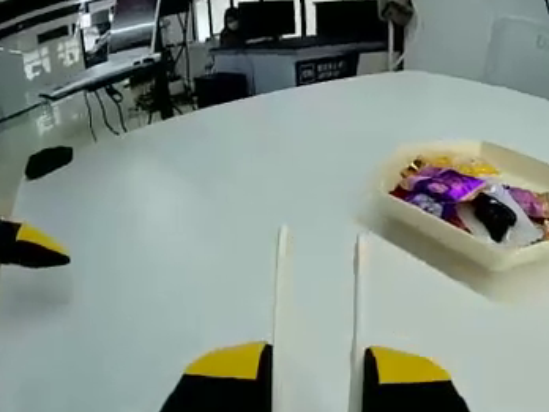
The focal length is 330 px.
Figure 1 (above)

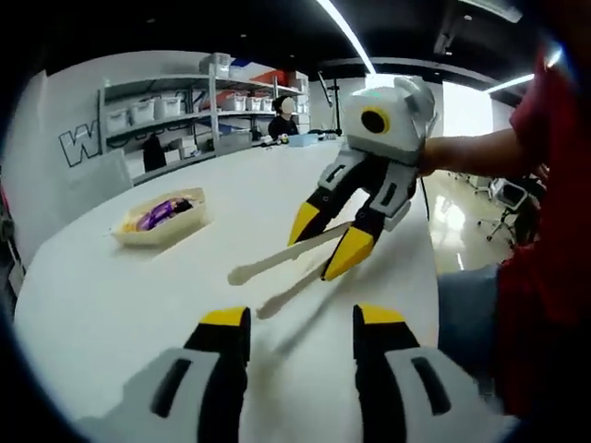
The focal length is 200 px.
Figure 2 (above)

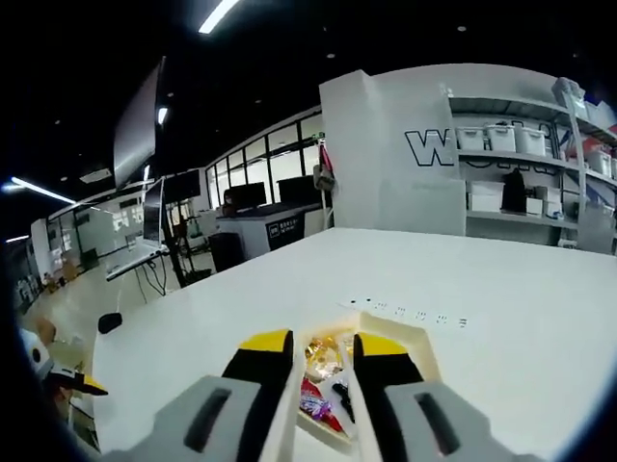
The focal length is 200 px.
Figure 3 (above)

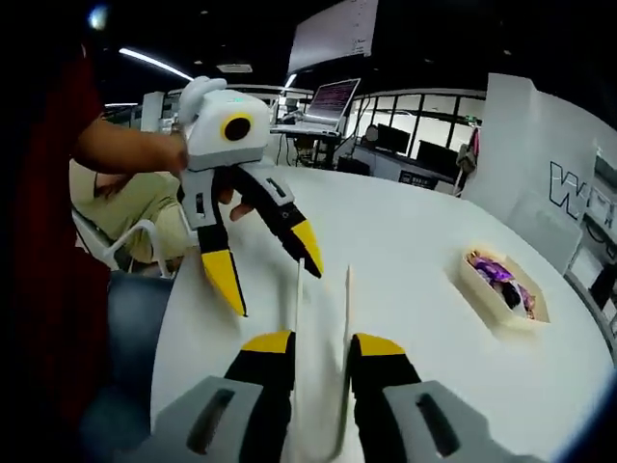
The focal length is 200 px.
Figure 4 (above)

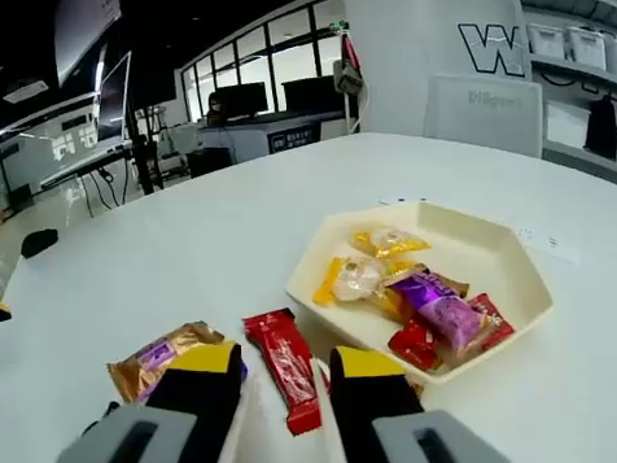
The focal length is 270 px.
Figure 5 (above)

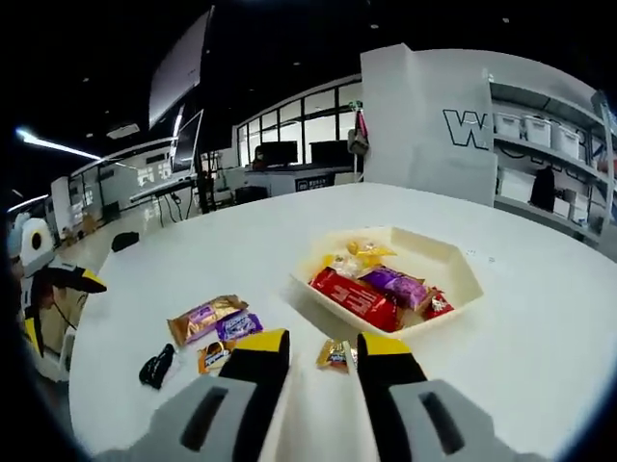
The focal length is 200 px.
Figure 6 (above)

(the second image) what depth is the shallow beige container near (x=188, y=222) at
27.3cm

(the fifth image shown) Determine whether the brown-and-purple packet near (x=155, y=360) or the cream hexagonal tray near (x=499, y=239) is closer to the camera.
the brown-and-purple packet

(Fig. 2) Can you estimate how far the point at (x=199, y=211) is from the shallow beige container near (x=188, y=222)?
2.6cm

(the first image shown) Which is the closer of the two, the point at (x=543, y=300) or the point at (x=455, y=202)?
the point at (x=543, y=300)

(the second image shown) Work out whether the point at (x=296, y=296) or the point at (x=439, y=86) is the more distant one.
the point at (x=439, y=86)

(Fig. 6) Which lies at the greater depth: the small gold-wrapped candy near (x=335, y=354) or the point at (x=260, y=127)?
the point at (x=260, y=127)

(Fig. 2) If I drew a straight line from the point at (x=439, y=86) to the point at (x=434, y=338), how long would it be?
643.0cm

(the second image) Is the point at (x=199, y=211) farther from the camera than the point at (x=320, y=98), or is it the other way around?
the point at (x=320, y=98)

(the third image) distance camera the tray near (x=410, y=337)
25.7cm

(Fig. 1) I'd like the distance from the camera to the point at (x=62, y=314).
20.6cm

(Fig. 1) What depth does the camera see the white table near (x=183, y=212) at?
31.9cm

